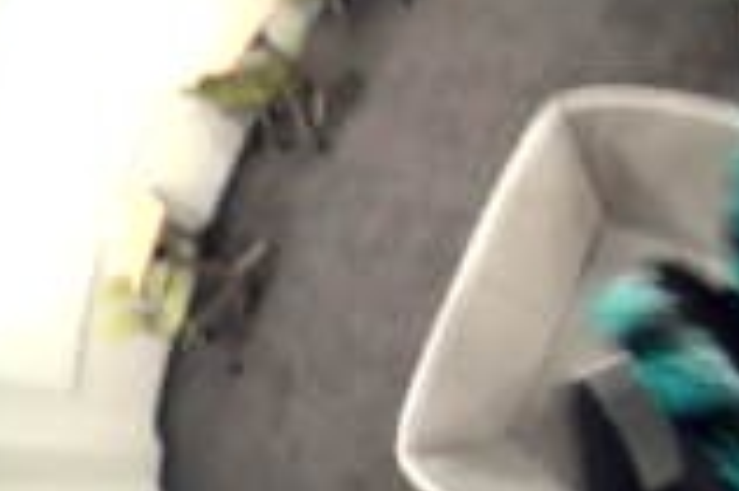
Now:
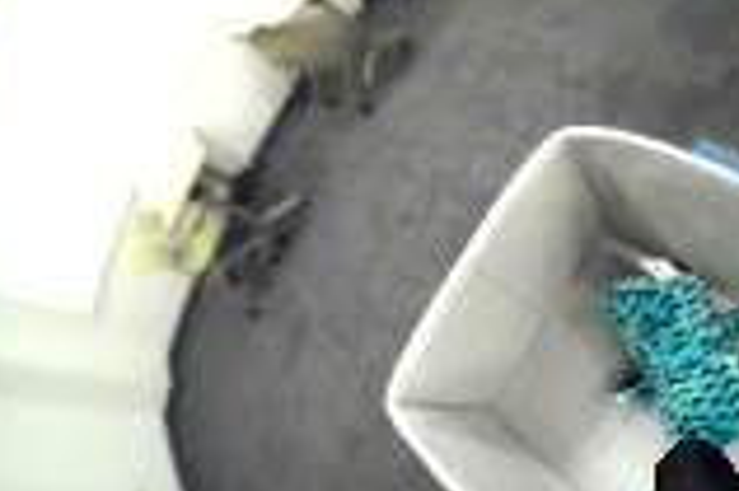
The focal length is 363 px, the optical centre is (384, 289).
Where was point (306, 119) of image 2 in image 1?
[263, 165]
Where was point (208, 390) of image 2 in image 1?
[200, 452]
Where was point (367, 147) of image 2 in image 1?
[328, 185]
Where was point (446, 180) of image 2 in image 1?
[413, 206]
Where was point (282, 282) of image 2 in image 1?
[260, 334]
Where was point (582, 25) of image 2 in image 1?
[521, 35]
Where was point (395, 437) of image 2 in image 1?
[398, 477]
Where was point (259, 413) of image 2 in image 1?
[255, 470]
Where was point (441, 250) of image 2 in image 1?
[422, 275]
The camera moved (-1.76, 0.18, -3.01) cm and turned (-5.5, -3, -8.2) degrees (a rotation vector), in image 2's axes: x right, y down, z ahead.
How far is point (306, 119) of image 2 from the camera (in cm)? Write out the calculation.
In image 1: (263, 165)
Lens distortion: too large to triangulate
Estimated depth ≈ 223.0 cm
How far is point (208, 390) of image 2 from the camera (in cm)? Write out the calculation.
In image 1: (200, 452)
Lens distortion: too large to triangulate
Estimated depth ≈ 226.5 cm
